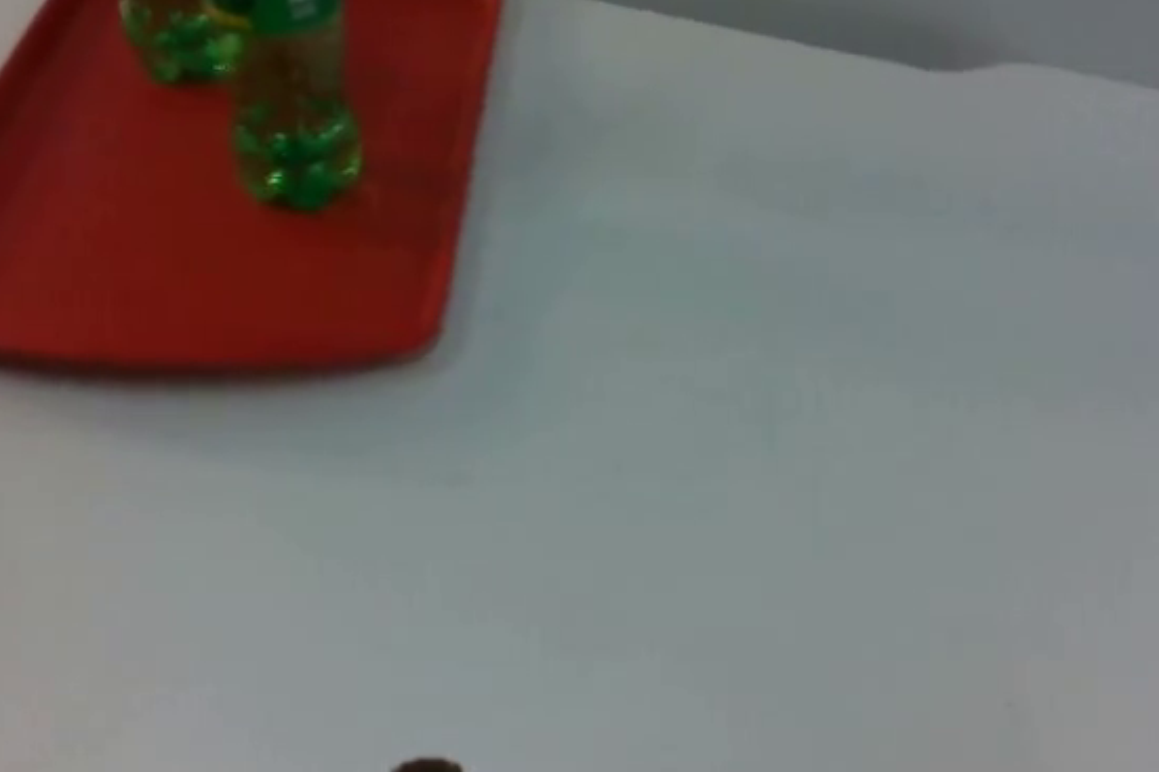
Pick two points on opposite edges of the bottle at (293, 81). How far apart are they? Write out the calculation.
Real span ≈ 4.9 cm
Opposite edges: (236, 88), (342, 75)
Span in pixels = √((342 - 236)² + (88 - 75)²) = 107 px
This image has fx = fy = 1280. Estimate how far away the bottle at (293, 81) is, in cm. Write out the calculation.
Depth = focal length · real span / span in pixels = 1280 · 4.9 / 107 = 58.6 cm
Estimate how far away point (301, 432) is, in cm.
53.7
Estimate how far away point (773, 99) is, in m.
0.690
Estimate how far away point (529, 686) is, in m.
0.458
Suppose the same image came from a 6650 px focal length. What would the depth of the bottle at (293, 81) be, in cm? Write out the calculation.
Depth = focal length · real span / span in pixels = 6650 · 4.9 / 107 = 304.5 cm
